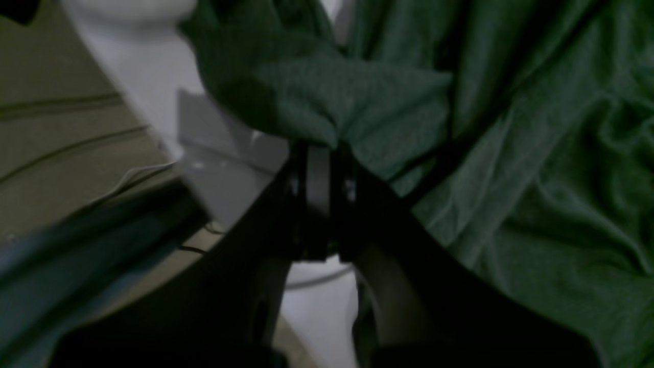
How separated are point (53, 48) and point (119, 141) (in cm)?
29.6

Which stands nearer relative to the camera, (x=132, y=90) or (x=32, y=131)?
(x=132, y=90)

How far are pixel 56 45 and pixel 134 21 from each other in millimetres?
928

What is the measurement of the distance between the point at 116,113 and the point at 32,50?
10.73 inches

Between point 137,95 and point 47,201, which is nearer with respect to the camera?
point 137,95

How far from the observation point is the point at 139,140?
84.6cm

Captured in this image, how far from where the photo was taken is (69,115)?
0.83 m

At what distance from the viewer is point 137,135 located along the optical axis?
84.2cm

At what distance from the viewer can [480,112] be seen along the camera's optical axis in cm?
18.9

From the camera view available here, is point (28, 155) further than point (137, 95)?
Yes

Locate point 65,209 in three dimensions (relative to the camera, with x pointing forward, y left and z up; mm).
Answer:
(910, 864, -84)

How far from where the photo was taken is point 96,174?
0.88 metres

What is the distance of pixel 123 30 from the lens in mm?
170

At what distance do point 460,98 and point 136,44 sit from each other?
0.21m

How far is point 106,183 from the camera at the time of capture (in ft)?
2.91

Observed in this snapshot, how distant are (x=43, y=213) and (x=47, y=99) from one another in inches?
14.95

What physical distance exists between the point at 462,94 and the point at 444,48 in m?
0.03

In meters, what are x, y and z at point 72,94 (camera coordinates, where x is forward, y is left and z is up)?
(0.809, 0.748, 0.264)

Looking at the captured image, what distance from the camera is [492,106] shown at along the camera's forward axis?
0.623 feet

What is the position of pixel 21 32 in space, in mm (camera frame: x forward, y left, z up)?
(761, 855, 424)

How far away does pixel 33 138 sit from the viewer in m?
0.84
